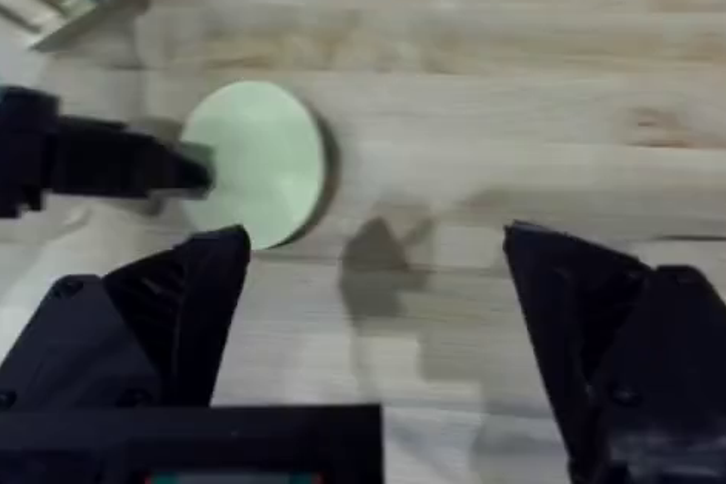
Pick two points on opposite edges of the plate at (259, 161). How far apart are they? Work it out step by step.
Physical size ≈ 11.8 cm
Edge pixels: (251, 80), (258, 248)
Size in the image = sqrt((258 - 251)^2 + (248 - 80)^2) = 168 px
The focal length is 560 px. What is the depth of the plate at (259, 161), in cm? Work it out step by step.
Depth = focal length * physical size / size in the image = 560 * 11.8 / 168 = 39.3 cm
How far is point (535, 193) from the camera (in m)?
0.373
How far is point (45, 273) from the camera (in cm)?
41.1
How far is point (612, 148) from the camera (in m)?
0.369
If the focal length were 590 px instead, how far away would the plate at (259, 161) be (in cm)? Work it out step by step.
Depth = focal length * physical size / size in the image = 590 * 11.8 / 168 = 41.4 cm
